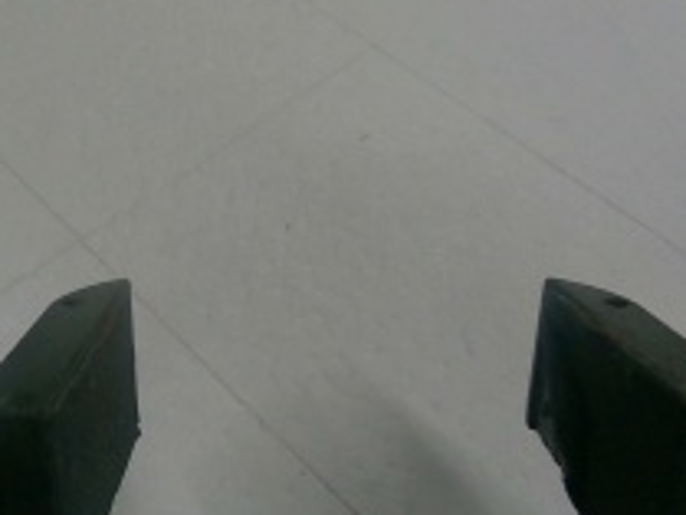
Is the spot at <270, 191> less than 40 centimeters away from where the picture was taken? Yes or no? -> yes
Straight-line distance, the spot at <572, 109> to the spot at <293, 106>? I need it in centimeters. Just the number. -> 6.9
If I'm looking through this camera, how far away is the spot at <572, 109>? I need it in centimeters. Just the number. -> 18.3
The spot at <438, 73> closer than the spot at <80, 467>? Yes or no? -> no
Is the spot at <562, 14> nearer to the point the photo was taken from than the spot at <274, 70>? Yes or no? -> no
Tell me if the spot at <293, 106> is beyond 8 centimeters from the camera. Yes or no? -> yes
